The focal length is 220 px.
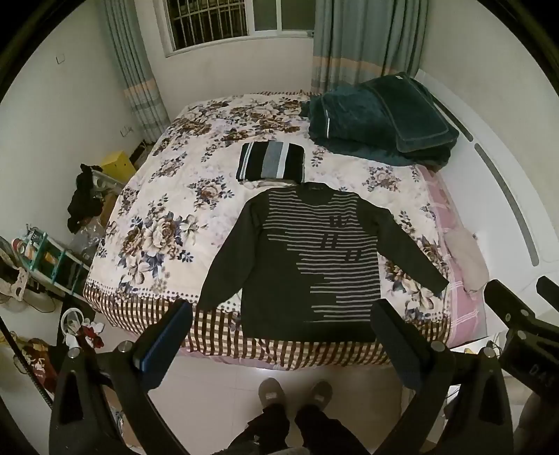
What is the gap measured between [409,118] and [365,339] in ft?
3.50

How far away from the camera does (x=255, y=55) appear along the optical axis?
1.26 meters

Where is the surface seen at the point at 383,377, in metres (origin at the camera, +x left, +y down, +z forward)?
(-0.556, 0.762, 0.868)

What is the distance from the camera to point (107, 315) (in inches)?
25.26

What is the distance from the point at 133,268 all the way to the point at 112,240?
25.2cm

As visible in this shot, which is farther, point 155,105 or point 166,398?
point 155,105

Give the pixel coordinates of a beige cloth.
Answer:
(466,259)

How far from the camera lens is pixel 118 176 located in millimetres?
1401

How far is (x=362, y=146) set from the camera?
3.130 feet

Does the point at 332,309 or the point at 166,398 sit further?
the point at 166,398

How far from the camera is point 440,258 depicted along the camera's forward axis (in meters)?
0.71

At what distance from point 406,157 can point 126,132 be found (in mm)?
2437

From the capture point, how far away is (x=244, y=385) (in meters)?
0.89

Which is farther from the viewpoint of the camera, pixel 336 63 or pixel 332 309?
pixel 336 63

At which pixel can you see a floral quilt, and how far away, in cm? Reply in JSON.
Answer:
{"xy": [168, 217], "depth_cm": 82.5}

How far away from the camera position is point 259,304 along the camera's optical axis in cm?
63.9

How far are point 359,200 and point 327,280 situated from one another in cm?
38.0

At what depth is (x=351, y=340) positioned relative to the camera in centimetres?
58.5

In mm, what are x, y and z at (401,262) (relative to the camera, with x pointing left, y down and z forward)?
(-451, 97, 701)
